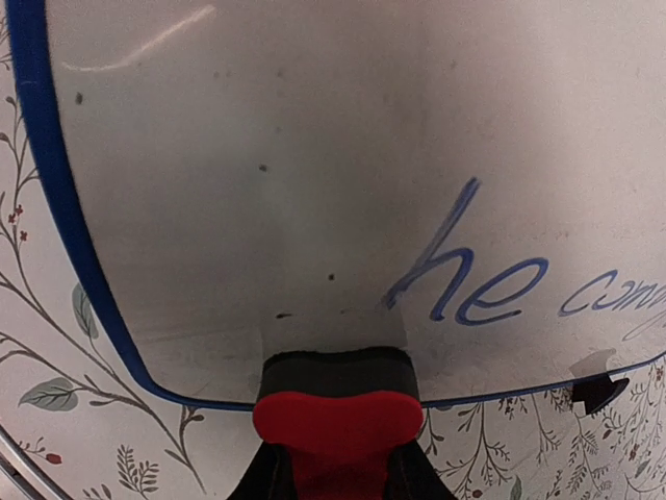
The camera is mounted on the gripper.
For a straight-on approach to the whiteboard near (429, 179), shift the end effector 1.2 cm to the right and 7.5 cm up.
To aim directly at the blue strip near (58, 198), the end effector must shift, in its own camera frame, up.
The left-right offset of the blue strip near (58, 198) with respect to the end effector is 4.7 cm to the left.
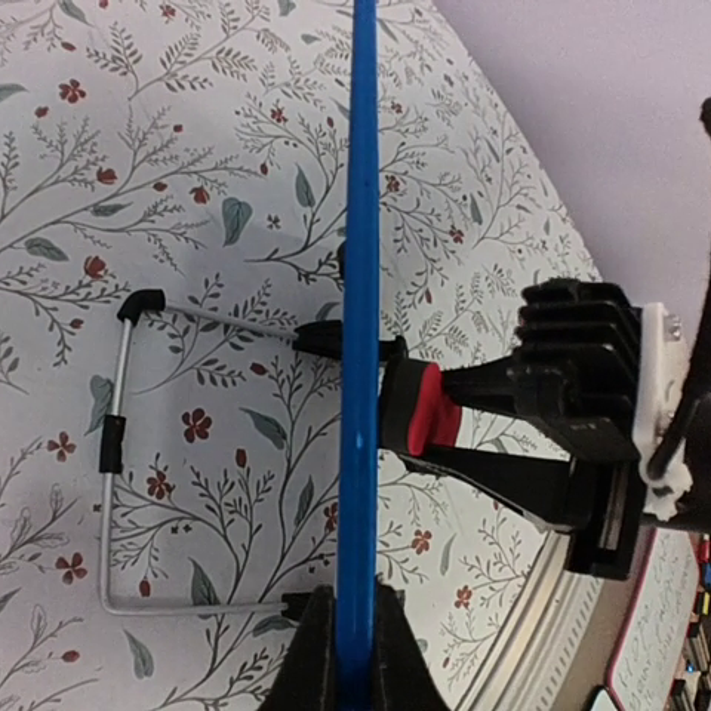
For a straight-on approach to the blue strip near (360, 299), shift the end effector 0.1 cm to the right and 5.8 cm up.
